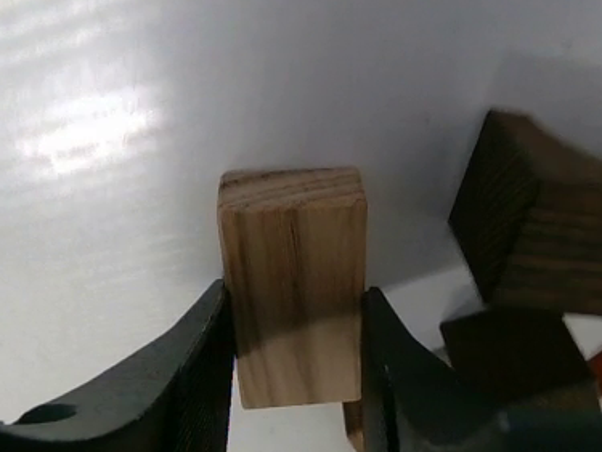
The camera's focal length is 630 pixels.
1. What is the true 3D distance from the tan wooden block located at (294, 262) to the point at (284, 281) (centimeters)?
0.5cm
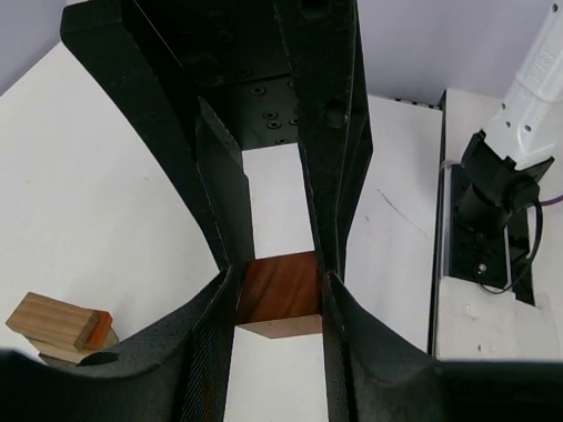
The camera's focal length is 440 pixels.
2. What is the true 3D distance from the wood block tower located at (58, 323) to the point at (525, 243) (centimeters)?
54.9cm
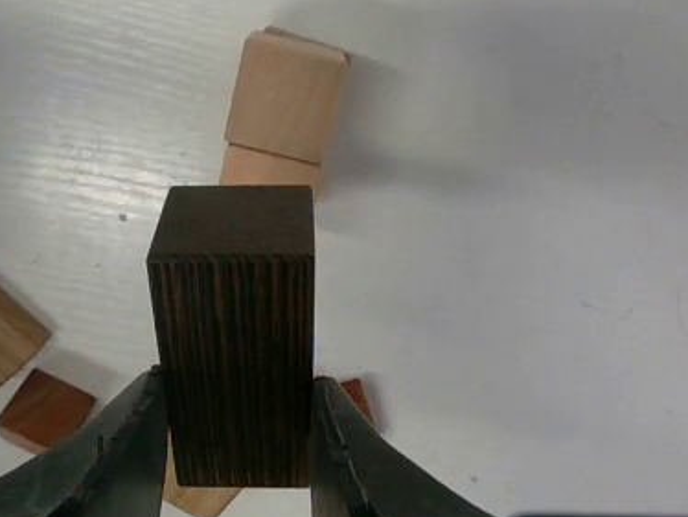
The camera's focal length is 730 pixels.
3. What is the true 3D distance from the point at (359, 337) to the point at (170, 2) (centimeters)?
14.2cm
